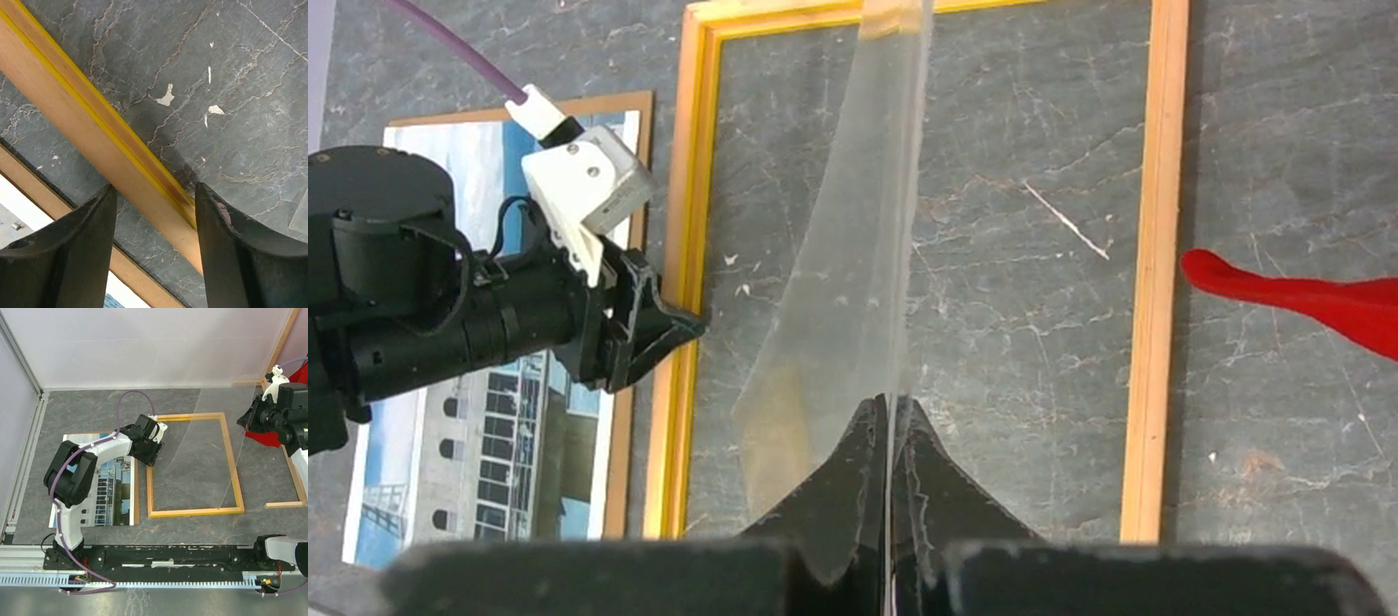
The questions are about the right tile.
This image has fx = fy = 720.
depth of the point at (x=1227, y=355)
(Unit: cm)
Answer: The point at (x=1227, y=355) sits about 36.6 centimeters away.
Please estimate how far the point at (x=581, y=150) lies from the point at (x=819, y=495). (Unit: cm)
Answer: I get 32.1 centimeters.
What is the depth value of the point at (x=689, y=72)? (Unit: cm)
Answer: The point at (x=689, y=72) sits about 52.1 centimeters away.
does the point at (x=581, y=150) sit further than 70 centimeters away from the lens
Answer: No
